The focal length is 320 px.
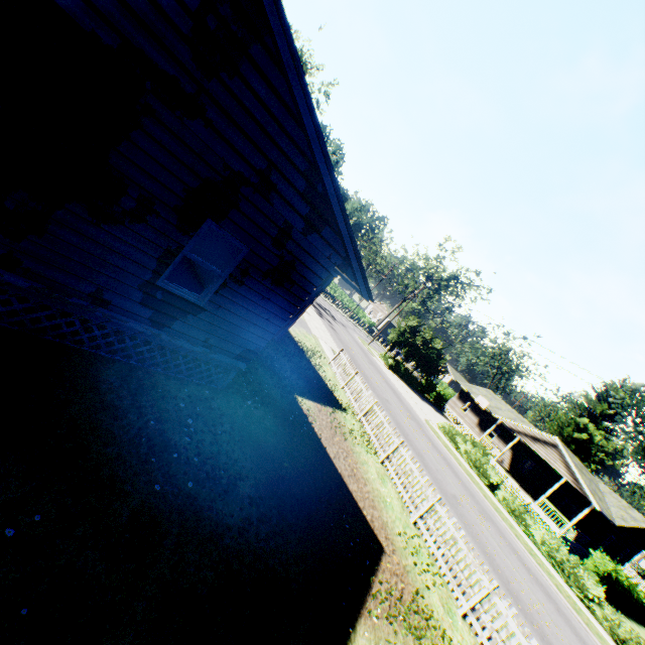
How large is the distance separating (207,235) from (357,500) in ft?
34.7

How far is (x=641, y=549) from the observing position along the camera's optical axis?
106 feet

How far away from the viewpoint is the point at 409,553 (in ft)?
28.8

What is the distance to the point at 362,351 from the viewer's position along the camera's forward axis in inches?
1367

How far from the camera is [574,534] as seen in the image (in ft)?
88.7

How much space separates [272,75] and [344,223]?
9.02 ft

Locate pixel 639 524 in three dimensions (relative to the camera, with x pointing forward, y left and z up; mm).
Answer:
(28391, -27903, -17789)

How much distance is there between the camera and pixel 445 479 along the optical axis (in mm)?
17891

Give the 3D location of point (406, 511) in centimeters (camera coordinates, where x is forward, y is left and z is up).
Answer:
(1088, -284, -638)

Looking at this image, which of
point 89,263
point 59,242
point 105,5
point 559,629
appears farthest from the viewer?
point 559,629

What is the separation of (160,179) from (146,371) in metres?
4.02

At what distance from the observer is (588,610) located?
1722 centimetres

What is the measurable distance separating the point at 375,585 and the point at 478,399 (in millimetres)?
39151

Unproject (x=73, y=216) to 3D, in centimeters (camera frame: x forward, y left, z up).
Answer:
(487, 377, 161)

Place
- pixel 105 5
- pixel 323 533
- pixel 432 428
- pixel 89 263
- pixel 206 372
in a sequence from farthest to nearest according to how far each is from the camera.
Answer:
pixel 432 428, pixel 206 372, pixel 323 533, pixel 89 263, pixel 105 5

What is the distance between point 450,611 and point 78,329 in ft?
35.4

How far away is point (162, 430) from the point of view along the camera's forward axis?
6.02 m

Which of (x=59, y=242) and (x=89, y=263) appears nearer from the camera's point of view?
(x=59, y=242)

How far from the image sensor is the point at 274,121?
5.46 metres

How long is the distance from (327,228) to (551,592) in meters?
20.4

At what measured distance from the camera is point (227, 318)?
24.0 ft

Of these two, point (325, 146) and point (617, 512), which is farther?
point (617, 512)

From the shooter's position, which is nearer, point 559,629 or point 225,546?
point 225,546
